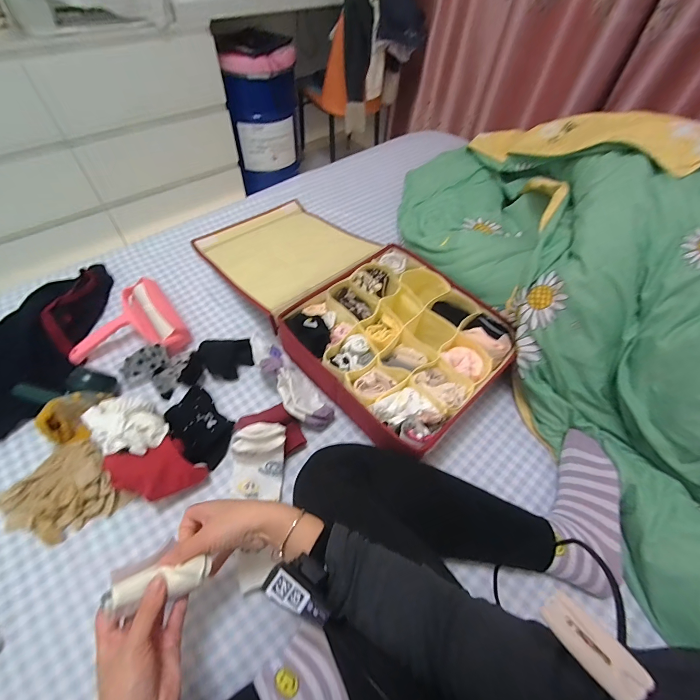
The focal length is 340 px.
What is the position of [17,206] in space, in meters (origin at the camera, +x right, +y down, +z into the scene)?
(-1.212, -0.524, 1.229)

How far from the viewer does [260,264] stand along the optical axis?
764 mm

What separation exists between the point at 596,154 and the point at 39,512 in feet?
3.469

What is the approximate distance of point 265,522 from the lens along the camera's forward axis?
0.365m

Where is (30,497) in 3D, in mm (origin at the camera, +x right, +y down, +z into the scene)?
(-449, 207, 474)

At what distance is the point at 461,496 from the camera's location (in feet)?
1.682

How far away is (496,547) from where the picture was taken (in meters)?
0.490

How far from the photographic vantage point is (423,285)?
71.6 cm

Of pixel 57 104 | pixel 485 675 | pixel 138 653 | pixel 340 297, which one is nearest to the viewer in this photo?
pixel 485 675

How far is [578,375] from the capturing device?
544mm

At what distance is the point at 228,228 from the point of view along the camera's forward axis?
0.891 metres

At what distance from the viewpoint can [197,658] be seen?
41.6 centimetres

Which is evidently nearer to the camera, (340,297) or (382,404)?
(382,404)

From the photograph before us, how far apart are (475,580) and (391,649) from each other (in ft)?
0.711

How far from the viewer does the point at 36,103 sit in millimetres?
1066

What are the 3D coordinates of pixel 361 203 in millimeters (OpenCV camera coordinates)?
(34, -422, 972)

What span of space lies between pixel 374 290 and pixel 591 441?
460mm

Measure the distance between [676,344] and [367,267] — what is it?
500mm

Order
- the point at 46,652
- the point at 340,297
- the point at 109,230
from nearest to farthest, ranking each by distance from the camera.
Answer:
the point at 46,652
the point at 340,297
the point at 109,230

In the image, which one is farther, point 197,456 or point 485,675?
point 197,456

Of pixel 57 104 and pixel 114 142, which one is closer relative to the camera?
pixel 57 104

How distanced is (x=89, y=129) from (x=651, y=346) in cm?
169.8

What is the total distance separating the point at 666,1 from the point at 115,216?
2003mm
